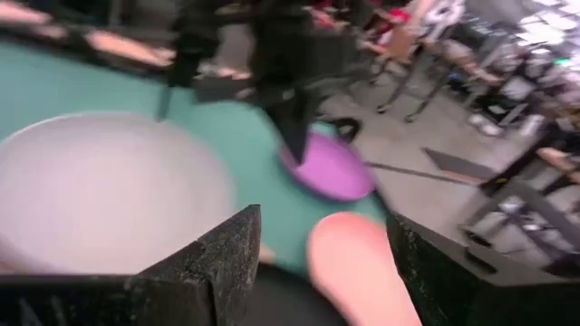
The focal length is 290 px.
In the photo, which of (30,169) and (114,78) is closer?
(30,169)

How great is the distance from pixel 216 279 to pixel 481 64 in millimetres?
4730

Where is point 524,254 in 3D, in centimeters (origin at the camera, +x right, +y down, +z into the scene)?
(190.3, 73.7, 238.0)

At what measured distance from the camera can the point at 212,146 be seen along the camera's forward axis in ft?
1.56

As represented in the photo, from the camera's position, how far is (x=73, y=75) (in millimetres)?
454

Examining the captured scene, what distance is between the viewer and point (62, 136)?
263mm

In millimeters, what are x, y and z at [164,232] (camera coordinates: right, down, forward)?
(-115, 61, 264)

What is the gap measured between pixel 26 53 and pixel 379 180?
2221mm

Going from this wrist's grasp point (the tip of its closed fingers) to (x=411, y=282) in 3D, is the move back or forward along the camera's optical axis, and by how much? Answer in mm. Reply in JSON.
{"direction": "back", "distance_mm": 23}

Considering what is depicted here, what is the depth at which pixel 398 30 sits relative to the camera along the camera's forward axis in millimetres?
3037

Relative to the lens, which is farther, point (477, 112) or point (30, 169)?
point (477, 112)

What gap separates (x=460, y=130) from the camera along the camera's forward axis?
442.1 centimetres

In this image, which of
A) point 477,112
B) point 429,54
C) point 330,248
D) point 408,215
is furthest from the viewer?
point 477,112

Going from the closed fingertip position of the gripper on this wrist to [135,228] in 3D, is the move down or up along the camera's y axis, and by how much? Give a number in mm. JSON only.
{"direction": "down", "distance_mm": 38}

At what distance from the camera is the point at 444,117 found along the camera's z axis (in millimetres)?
4572

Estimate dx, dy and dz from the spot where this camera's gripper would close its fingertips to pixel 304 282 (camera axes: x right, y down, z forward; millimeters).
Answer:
(1, 90, 158)

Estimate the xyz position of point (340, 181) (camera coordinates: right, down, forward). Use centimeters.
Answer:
(9.2, 3.3, 55.9)

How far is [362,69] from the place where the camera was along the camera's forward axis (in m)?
0.30

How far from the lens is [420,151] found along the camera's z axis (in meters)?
3.18

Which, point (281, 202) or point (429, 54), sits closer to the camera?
point (281, 202)

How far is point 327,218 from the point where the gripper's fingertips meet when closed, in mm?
338

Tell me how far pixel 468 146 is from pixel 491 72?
1.00 meters

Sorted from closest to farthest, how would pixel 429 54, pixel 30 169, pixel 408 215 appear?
pixel 30 169 < pixel 408 215 < pixel 429 54

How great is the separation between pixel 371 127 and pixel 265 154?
2777 millimetres

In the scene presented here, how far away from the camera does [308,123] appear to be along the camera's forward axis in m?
0.30

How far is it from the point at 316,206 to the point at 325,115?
31.6cm

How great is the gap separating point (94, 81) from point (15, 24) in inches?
6.47
